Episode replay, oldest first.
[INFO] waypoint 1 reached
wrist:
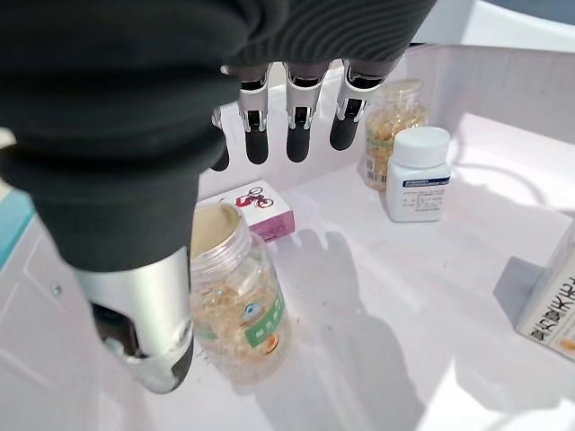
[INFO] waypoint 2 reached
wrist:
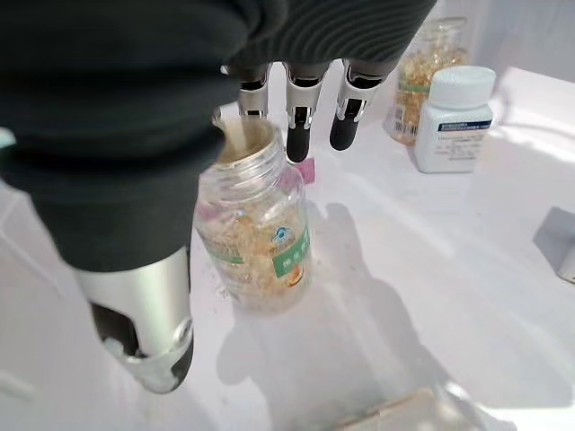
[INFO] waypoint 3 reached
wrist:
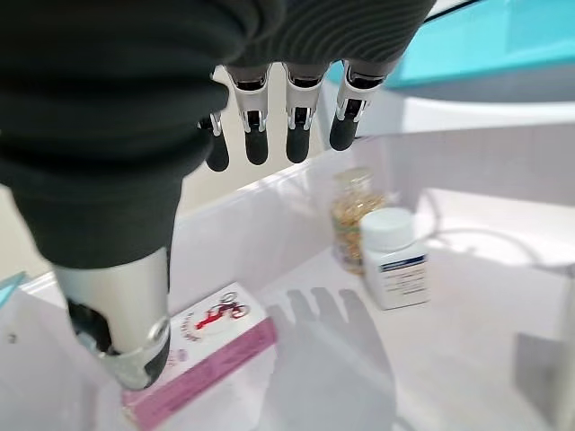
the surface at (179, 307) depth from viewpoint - 25.7 centimetres
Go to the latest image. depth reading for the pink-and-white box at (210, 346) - 20.3 centimetres
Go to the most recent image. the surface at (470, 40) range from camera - 17.0 centimetres
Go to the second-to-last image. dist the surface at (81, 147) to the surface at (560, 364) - 17.9 centimetres
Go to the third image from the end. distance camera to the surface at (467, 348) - 15.1 centimetres
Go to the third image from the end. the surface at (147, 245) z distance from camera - 5.4 centimetres
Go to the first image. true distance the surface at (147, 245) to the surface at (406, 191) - 21.2 centimetres
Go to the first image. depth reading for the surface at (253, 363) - 15.2 centimetres
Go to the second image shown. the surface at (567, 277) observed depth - 13.7 centimetres
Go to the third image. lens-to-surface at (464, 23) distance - 17.0 centimetres
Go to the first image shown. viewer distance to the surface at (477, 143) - 28.0 centimetres
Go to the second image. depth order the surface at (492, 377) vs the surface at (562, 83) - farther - the surface at (562, 83)
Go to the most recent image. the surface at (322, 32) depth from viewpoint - 7.1 centimetres
